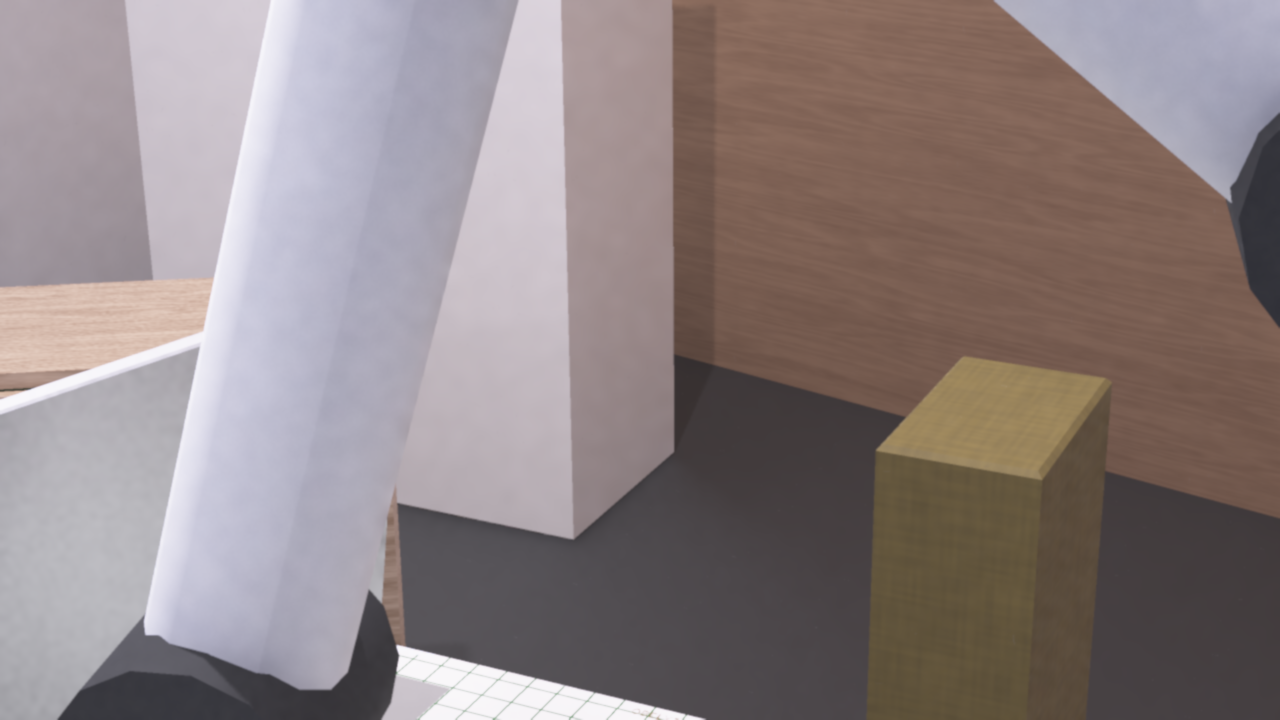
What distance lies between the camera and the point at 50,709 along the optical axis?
0.783 metres

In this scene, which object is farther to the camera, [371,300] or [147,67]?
[147,67]

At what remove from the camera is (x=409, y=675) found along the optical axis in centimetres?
98.6

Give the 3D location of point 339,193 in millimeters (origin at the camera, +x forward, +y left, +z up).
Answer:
(545, 79, 44)

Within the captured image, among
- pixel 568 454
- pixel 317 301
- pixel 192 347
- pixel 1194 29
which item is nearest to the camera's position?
pixel 1194 29

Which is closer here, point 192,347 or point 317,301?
point 317,301

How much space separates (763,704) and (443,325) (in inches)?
28.58

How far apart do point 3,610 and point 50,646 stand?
31 millimetres

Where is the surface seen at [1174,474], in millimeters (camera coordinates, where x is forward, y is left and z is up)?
(2987, -773, -166)

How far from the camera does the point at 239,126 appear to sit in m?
2.868

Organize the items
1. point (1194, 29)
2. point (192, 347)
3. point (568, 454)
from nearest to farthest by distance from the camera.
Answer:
1. point (1194, 29)
2. point (192, 347)
3. point (568, 454)

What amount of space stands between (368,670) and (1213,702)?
196.2 cm

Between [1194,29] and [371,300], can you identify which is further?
[371,300]

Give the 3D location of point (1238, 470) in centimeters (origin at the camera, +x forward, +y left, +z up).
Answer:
(292.1, -84.7, -15.6)

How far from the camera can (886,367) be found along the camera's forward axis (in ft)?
10.671

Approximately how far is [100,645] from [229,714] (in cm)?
21.5

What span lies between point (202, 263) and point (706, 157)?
0.851 meters

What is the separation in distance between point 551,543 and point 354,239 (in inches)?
91.26

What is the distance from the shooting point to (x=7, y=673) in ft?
2.489

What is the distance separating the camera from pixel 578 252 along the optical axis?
8.967 ft

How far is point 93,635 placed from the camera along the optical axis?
2.576ft

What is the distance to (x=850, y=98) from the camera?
314.7cm

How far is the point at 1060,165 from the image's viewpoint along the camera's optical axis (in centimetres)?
295.6
